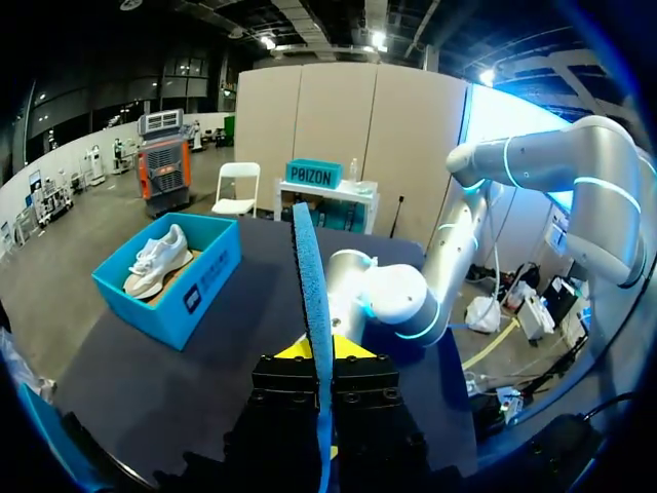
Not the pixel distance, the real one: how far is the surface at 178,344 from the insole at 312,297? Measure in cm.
~44.4 centimetres

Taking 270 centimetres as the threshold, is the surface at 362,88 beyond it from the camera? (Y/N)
N

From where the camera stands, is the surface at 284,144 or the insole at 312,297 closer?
The insole at 312,297

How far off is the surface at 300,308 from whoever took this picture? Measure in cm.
~53.0 centimetres

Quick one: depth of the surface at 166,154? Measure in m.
~2.090 metres

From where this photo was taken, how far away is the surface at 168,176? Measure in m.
~2.259 metres

